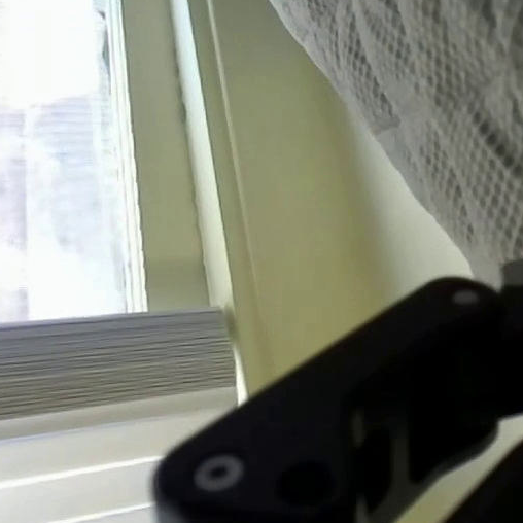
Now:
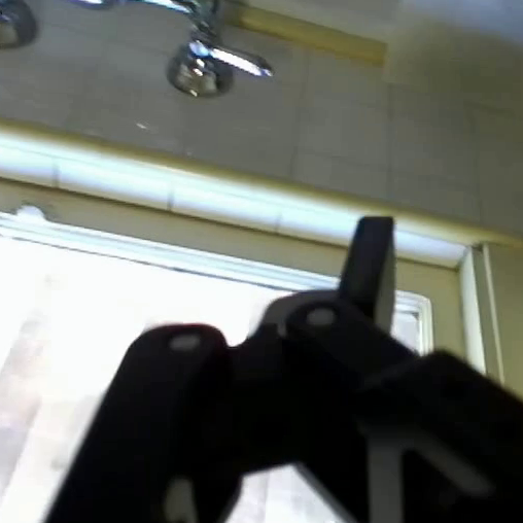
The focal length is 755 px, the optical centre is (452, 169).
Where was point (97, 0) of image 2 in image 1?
out of view
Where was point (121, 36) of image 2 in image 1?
out of view
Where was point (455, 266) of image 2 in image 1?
out of view
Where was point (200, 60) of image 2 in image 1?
out of view
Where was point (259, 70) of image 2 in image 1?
out of view
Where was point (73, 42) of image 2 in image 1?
out of view
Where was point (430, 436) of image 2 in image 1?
on the gripper
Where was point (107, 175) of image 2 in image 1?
out of view
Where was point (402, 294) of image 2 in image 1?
out of view
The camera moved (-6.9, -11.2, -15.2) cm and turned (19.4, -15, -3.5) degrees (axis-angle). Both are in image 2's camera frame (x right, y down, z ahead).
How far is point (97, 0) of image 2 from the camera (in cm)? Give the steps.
Match in image 1: out of view, so can't triangulate
Depth by eye ≈ 82.5 cm
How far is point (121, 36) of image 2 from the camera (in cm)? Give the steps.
Match in image 1: out of view, so can't triangulate
Depth by eye ≈ 85.9 cm
